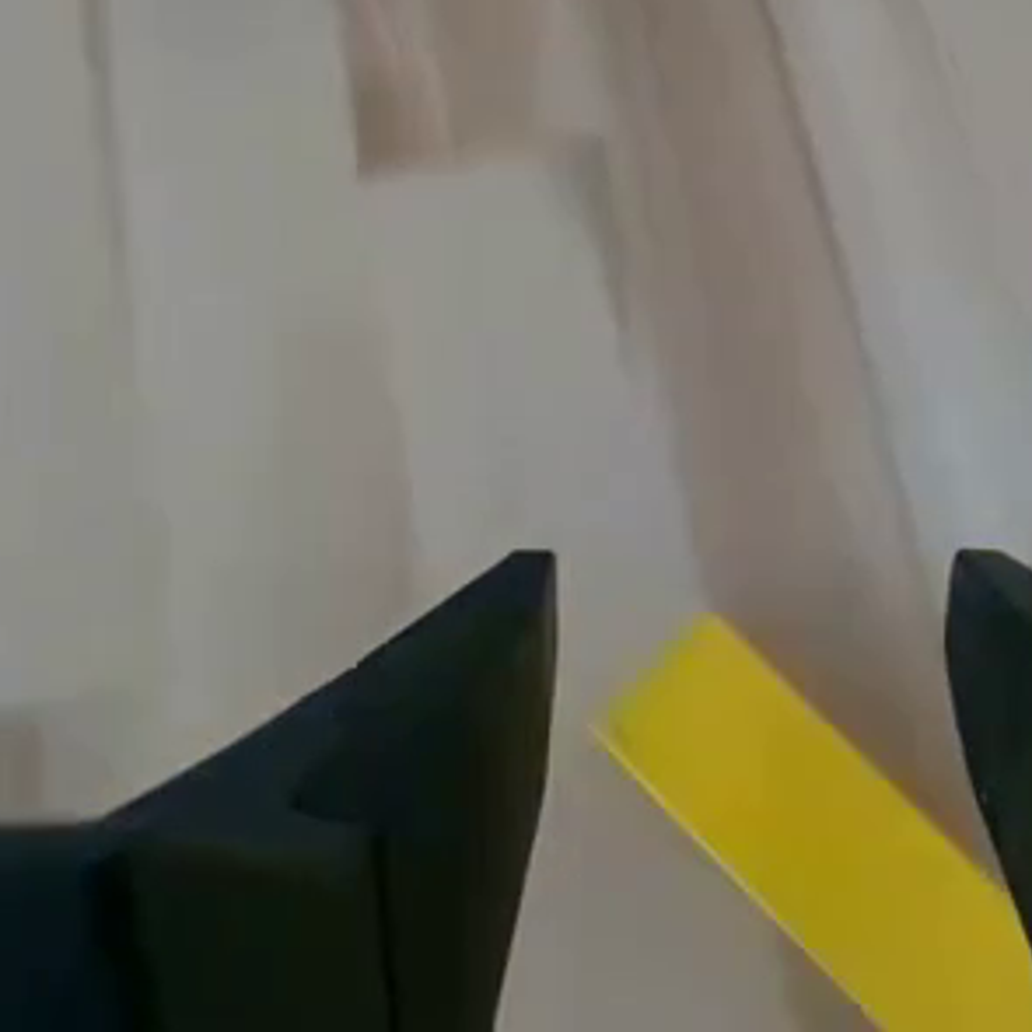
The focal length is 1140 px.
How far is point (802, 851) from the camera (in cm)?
15.9
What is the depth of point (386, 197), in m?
0.202
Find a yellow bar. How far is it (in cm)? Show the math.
Pixel: (830, 858)
Edge pixels: (776, 921), (902, 795)
Size in the image = √((902 − 776)² + (921 − 795)²) = 178 px
Actual size ≈ 2.5 cm
Depth = focal length × actual size / size in the image = 1140 × 2.5 / 178 = 16.0 cm
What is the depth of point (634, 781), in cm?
17.3
